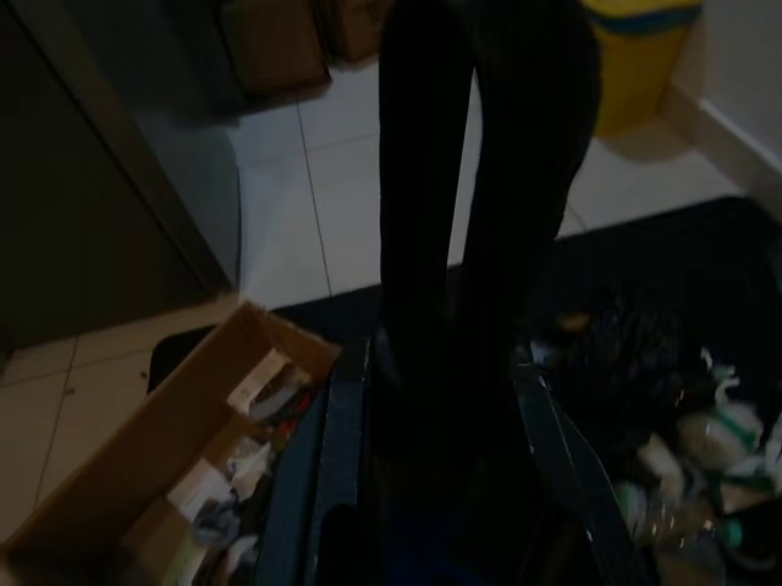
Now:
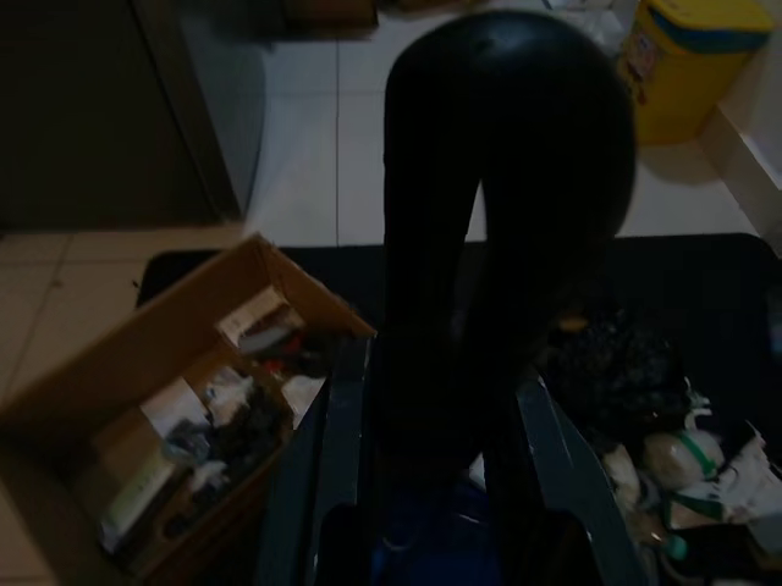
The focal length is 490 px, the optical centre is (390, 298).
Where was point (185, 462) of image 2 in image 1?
[216, 544]
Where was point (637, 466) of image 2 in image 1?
[676, 454]
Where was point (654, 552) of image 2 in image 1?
[715, 540]
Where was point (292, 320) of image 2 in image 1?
[299, 378]
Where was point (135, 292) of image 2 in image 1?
[144, 382]
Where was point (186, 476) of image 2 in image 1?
[220, 559]
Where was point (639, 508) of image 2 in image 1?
[686, 498]
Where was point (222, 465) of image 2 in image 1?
[255, 539]
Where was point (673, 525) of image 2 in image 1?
[727, 509]
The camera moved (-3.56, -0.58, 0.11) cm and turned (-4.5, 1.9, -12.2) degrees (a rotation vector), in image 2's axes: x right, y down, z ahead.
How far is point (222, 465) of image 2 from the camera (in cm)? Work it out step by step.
Match in image 1: (255, 539)
Lens distortion: small
With the camera's turn undone = (255, 539) rotated by (4.5, -1.9, 12.2) degrees = (199, 461)
Parallax in x = 199 - 222 = -23 px
Pixels from centre = 199 - 390 = -191 px
Depth = (focal length × move right - pixels from centre × move ahead) / parallax = (490 × (-3.56) - (-191) × 0.11) / (-23) = (-1744.4 - (-21.01)) / (-23) = -1723.39 / (-23) = 74.9 cm
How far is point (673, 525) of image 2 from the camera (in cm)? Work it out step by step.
Match in image 1: (727, 509)
Lens distortion: small
With the camera's turn undone = (727, 509) rotated by (4.5, -1.9, 12.2) degrees = (648, 522)
Parallax in x = 648 - 673 = -25 px
Pixels from centre = 648 - 390 = 258 px
Depth = (focal length × move right - pixels from centre × move ahead) / parallax = (490 × (-3.56) - 258 × 0.11) / (-25) = (-1744.4 - 28.38) / (-25) = -1772.78 / (-25) = 70.9 cm
